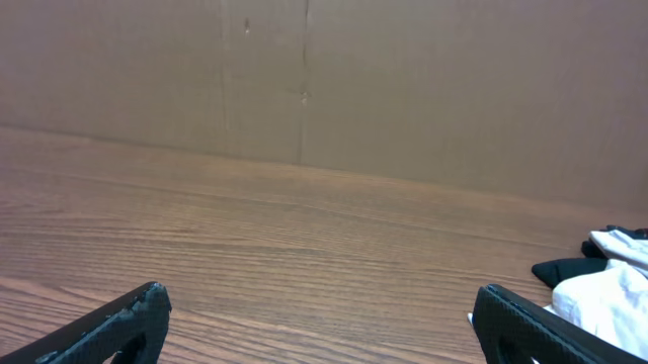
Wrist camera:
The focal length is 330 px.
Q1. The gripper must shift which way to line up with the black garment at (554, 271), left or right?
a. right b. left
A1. a

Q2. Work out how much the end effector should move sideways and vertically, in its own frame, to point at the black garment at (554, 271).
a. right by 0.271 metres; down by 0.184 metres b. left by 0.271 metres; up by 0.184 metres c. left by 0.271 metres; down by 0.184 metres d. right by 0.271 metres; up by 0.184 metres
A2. a

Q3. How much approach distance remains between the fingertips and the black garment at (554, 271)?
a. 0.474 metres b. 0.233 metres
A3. b

